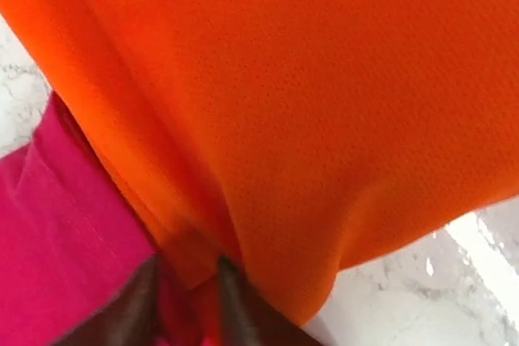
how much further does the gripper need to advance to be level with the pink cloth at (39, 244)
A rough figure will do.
~3 centimeters
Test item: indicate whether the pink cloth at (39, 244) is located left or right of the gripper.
left
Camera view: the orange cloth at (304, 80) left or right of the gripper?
right
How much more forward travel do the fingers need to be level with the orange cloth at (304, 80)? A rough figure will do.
~2 centimeters
